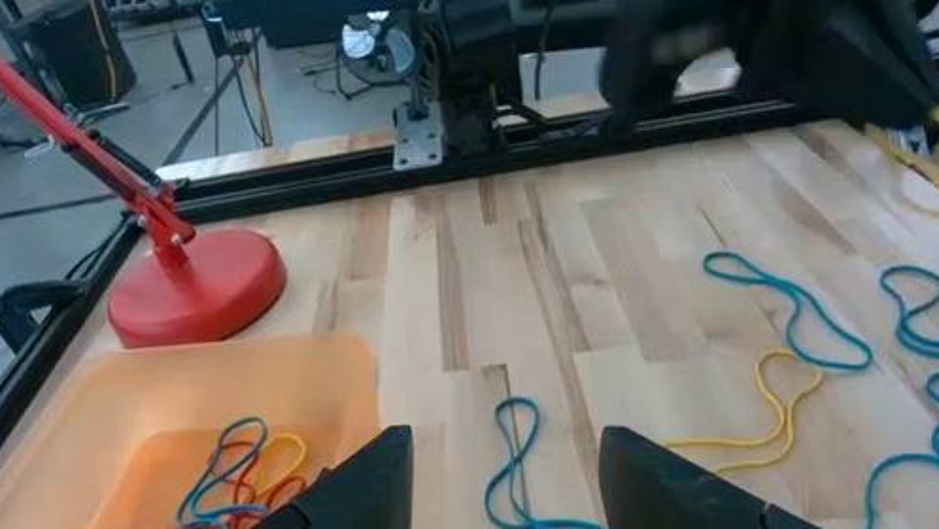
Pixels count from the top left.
Along the direction of approach, how far does the orange bin at (101, 471) lie ahead of the tips? Roughly is fine.
0.24 m
For alignment with the orange bin at (101, 471), is a rightward move of the end effector required?
no
The orange bin at (101, 471): does the gripper go up or down in its camera picture to point straight at it?
down
